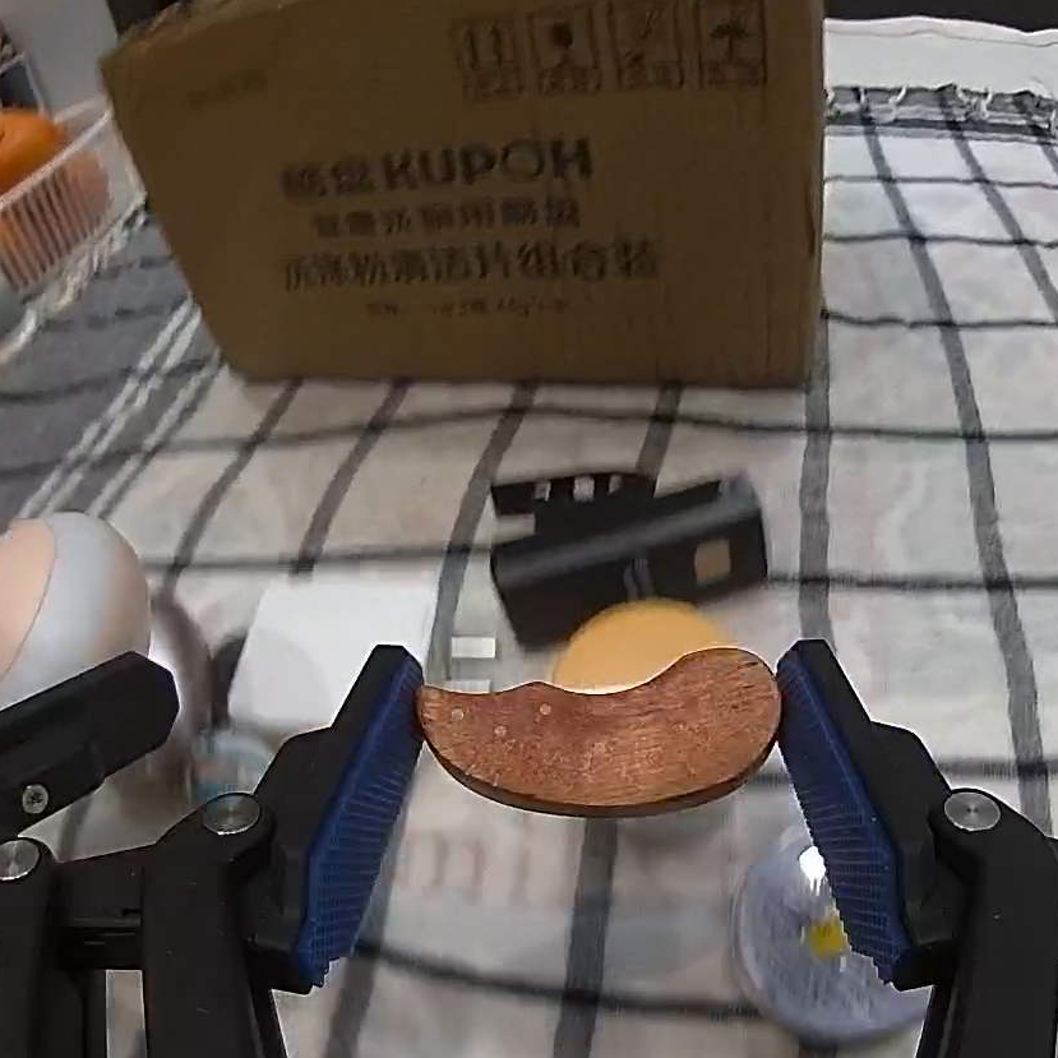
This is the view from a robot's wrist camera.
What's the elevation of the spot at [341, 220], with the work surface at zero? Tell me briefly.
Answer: The spot at [341, 220] is 7.5 centimetres above the work surface.
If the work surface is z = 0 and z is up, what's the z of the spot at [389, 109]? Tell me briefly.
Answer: Measured up from the work surface, the spot at [389, 109] is at 11.1 centimetres.
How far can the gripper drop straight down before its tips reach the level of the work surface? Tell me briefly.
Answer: The fingertips are 6.2 centimetres off the work surface.
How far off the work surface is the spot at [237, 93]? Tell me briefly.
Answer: Relative to the work surface, the height of the spot at [237, 93] is 12.5 centimetres.
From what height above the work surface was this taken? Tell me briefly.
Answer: The camera is 17.9 centimetres above the work surface.
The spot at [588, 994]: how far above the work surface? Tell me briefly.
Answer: Measured up from the work surface, the spot at [588, 994] is at 0.0 centimetres.
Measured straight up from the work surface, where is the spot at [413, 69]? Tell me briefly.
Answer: Relative to the work surface, the height of the spot at [413, 69] is 12.2 centimetres.
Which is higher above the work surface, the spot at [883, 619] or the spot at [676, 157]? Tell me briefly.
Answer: The one that's higher is the spot at [676, 157].
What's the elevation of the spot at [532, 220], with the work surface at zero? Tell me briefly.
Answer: Relative to the work surface, the height of the spot at [532, 220] is 7.0 centimetres.
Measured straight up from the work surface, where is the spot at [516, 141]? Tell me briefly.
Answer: Relative to the work surface, the height of the spot at [516, 141] is 9.6 centimetres.
